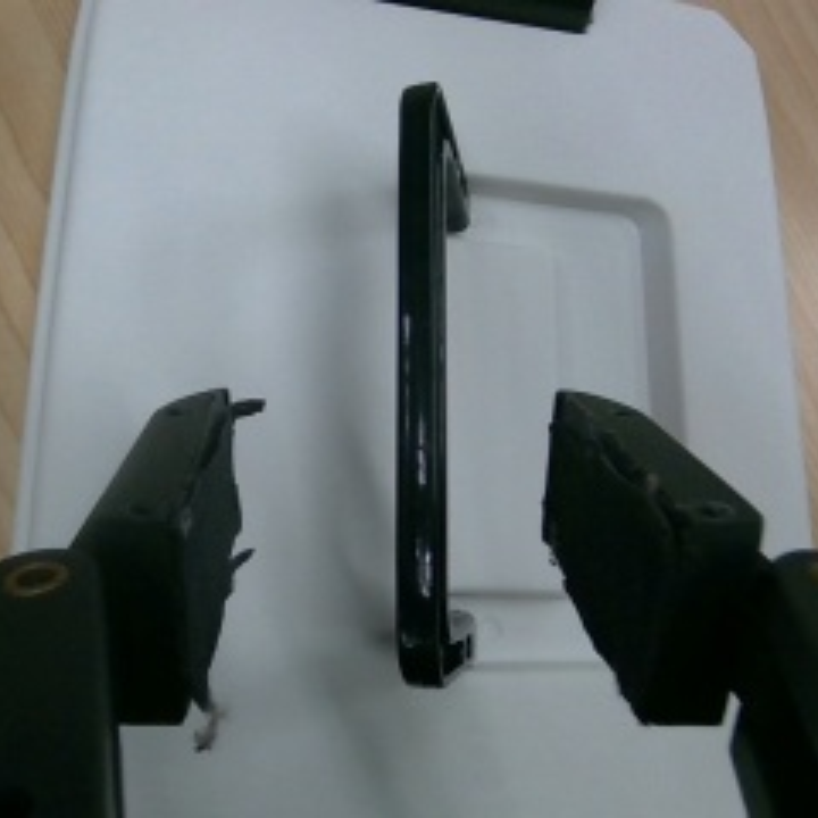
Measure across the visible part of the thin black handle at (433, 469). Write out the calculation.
Real size ≈ 10.3 cm
Endpoints: (430, 83), (435, 686)
Size in the image = √((435 - 430)² + (686 - 83)²) = 603 px
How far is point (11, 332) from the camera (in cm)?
17.3
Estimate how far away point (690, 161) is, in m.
0.187
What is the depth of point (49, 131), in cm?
18.4
